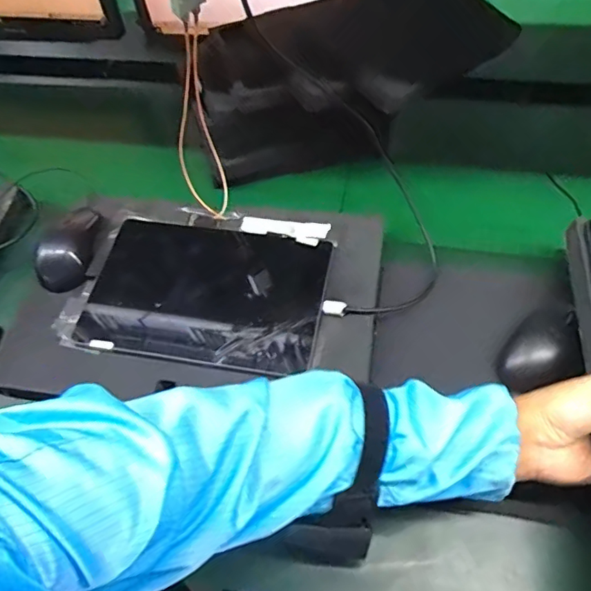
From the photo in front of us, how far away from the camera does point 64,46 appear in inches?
33.84

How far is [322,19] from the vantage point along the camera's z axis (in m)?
0.638

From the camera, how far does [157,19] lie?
792mm

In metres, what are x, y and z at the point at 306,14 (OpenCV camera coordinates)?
(0.013, -0.336, 0.636)

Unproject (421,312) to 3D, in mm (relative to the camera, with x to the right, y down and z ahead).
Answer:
(147, 20, 620)

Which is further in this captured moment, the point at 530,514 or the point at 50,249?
the point at 50,249

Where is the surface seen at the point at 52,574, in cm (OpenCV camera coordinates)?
(-11.8, 13.6, 26.0)

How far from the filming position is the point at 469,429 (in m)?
0.405

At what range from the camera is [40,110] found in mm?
831

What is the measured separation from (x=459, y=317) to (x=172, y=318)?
1.057ft

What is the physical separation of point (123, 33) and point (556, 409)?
812 mm

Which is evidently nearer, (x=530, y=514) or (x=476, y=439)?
(x=476, y=439)

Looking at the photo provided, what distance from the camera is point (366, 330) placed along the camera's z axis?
536mm

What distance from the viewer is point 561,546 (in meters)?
0.444

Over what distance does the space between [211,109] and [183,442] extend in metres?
0.423

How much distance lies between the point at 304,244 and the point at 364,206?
11.0 cm

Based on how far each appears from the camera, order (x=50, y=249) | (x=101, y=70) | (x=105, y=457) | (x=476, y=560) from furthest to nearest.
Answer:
1. (x=101, y=70)
2. (x=50, y=249)
3. (x=476, y=560)
4. (x=105, y=457)

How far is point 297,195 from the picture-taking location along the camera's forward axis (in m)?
0.683

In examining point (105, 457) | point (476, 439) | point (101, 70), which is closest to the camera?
point (105, 457)

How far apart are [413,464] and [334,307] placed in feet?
0.663

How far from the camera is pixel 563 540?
446mm

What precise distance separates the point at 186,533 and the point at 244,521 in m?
0.038
